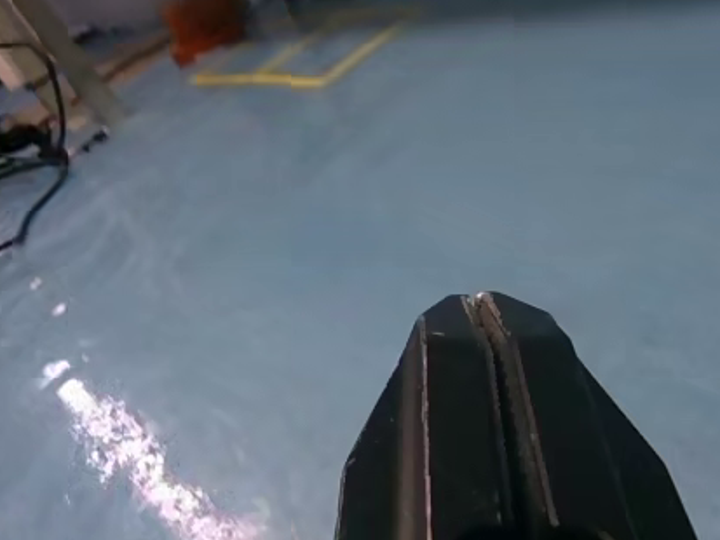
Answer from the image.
Guess how far point x=32, y=356 is from the lens.
A) 269 mm
B) 424 mm
B)
please estimate depth for point x=39, y=478
A) 331 mm
B) 707 mm
C) 155 mm
D) 72 mm
A)
Work out how far point x=39, y=478 is from point x=156, y=392.
A) 64 mm
B) 44 mm
A)
What's the depth of point x=230, y=479 in this frame?
A) 127 mm
B) 604 mm
C) 277 mm
D) 58 mm
C)
how about point x=156, y=392, is it farther than 140 mm from the camera
A) No
B) Yes
B)
